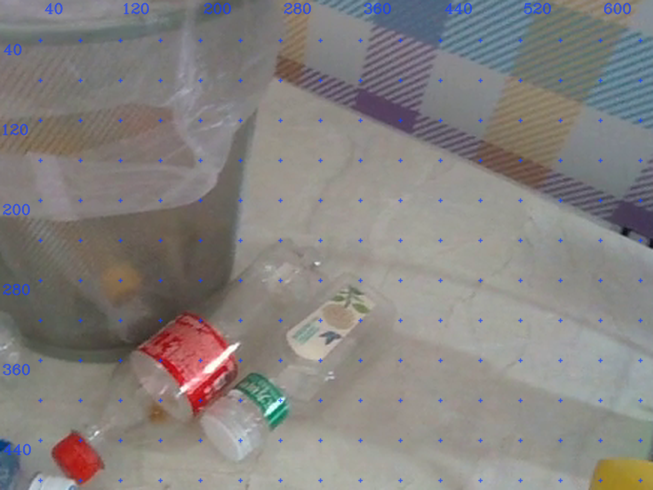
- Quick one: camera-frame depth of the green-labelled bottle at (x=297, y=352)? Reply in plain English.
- Measured from the camera, the green-labelled bottle at (x=297, y=352) is 16.0 in away.
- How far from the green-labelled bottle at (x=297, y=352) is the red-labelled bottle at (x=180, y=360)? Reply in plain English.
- Taking depth into account, the red-labelled bottle at (x=180, y=360) and the green-labelled bottle at (x=297, y=352) are 3.2 in apart.
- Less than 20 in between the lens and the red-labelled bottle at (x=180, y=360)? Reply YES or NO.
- YES
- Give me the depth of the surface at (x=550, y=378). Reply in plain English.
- The camera is separated from the surface at (x=550, y=378) by 19.4 in.
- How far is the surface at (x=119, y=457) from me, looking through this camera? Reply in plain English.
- Measured from the camera, the surface at (x=119, y=457) is 15.3 in away.
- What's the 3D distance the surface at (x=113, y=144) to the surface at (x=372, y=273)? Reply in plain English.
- The distance from the surface at (x=113, y=144) to the surface at (x=372, y=273) is 12.4 in.
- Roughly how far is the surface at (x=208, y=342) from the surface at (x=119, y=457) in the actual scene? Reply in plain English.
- distance from the surface at (x=208, y=342) to the surface at (x=119, y=457) is roughly 4.0 in
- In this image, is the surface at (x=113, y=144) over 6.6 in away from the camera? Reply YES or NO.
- YES
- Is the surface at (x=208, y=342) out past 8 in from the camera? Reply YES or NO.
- YES
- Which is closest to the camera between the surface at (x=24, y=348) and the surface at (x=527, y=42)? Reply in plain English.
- Of the surface at (x=24, y=348) and the surface at (x=527, y=42), the lower depth value goes to the surface at (x=24, y=348).
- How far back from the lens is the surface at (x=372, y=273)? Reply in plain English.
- Looking through the camera, the surface at (x=372, y=273) is about 21.5 in away.
